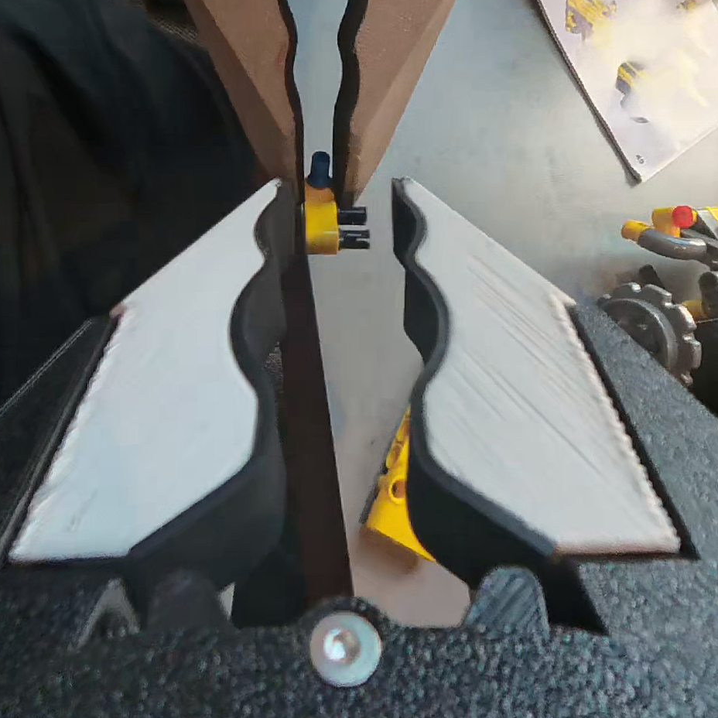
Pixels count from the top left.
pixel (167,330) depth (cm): 9
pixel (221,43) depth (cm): 12
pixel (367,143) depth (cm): 14
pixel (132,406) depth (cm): 8
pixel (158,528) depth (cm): 7
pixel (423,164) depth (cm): 21
